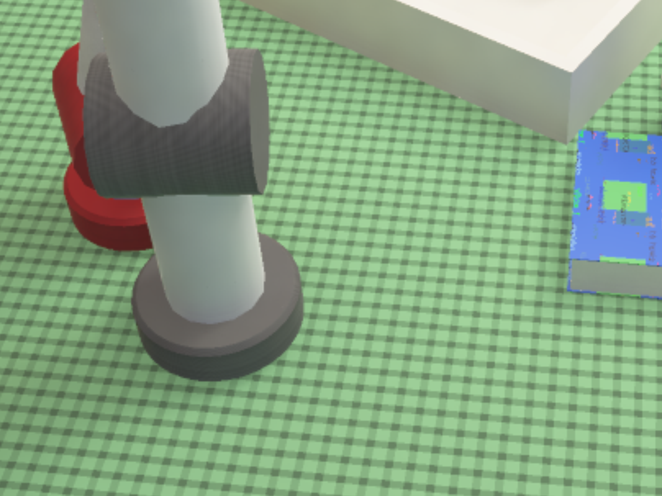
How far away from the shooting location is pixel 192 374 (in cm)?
88.7

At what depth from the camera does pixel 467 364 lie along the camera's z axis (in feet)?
2.910

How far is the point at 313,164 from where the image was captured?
102.7 centimetres

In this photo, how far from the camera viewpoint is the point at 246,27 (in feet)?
3.769

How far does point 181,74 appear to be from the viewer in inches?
28.64

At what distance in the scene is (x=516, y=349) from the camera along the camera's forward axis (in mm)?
892

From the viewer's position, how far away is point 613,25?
99.8cm

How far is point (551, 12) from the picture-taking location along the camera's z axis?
1128 millimetres

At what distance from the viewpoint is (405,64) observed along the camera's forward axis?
1083 mm
